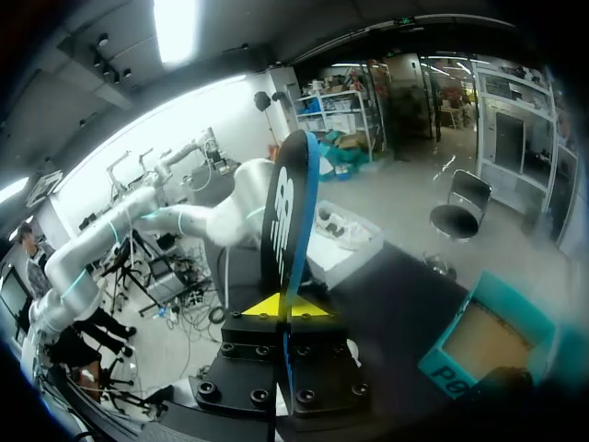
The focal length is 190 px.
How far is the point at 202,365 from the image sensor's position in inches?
45.07

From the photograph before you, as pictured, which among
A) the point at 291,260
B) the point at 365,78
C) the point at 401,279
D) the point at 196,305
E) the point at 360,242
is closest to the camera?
the point at 291,260

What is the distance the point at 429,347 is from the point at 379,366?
6.08 inches

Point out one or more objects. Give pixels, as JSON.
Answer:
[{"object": "insole", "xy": [290, 212]}]

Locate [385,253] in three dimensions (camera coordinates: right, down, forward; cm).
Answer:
(37.8, 12.0, 68.9)

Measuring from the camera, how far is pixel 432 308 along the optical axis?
438mm

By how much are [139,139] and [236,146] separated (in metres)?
2.453

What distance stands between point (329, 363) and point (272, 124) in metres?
5.305

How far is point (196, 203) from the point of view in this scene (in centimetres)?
185.7

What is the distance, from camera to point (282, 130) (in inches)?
188.18

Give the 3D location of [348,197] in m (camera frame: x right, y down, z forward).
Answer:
(0.837, -0.356, 2.621)

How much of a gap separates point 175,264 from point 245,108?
401.5cm

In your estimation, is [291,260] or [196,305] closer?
[291,260]

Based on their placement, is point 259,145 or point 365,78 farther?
point 259,145

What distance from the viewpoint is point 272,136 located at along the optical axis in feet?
15.775

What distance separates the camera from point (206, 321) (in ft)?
4.976

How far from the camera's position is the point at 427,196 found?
2089 mm

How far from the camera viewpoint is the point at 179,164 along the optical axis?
373.3cm
